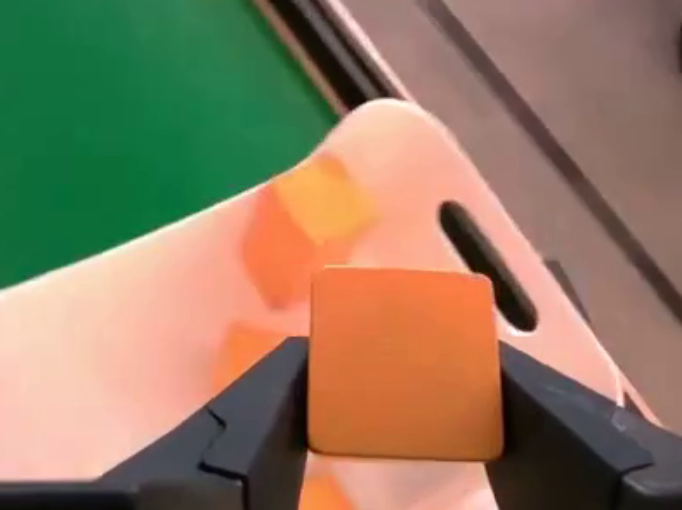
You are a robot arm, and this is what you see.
### I'm about to grab the orange block @ <403, 365>. How wide is it in inches? Reply in plain English.
The physical width of the orange block @ <403, 365> comes out to 1.2 in.

### Say which is nearer to the lens: the orange block @ <403, 365> or the white tray @ <4, 379>. Reply in plain English.
Looking at the orange block @ <403, 365> and the white tray @ <4, 379>, what sits nearer the lens is the orange block.

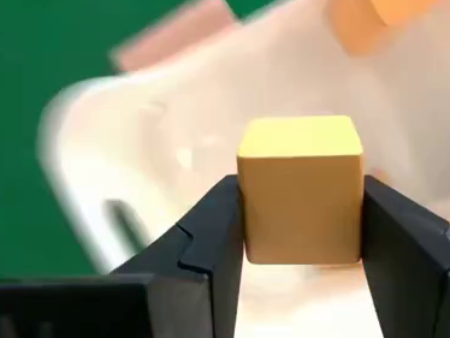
### I'm about to grab the orange-yellow block @ <301, 188>. How wide is it in inches? Reply in plain English.
The physical width of the orange-yellow block @ <301, 188> comes out to 1.1 in.

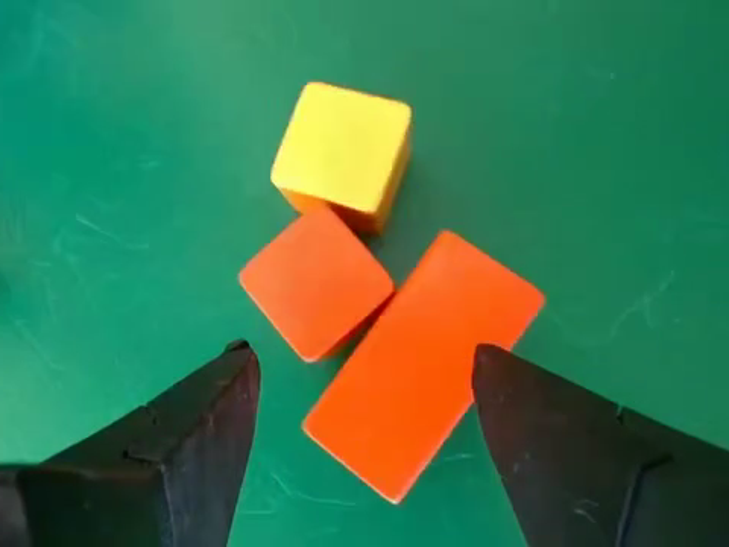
### I'm about to grab the red cube @ <315, 283>. How wide is it in inches? Reply in plain English.
The physical width of the red cube @ <315, 283> comes out to 1.2 in.

